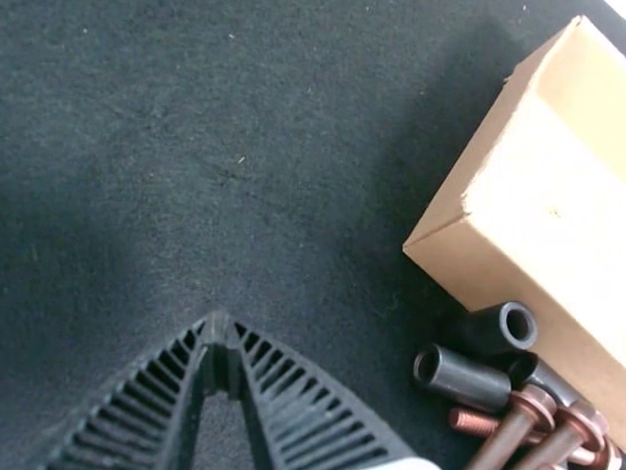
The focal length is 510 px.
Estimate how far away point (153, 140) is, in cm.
19.4
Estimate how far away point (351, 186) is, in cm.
21.6
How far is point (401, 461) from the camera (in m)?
0.083
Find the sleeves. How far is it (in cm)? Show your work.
Pixel: (460, 376)
Endpoints: (415, 360), (507, 399)
Apparent size = sqrt((507 - 415)^2 + (399 - 360)^2) = 100 px
Physical size: about 3.6 cm
Depth = focal length * physical size / apparent size = 510 * 3.6 / 100 = 18.4 cm
